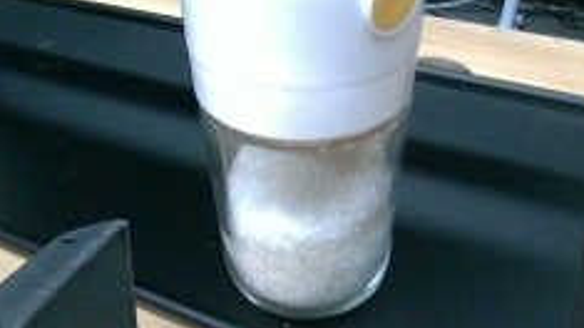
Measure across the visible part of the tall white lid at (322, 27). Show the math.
Actual size: about 5.2 cm
Edges: (187, 27), (418, 27)
Size in pixels = 418 - 187 = 231 px
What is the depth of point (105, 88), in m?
0.296
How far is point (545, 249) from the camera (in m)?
0.199
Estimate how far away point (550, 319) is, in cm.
17.8
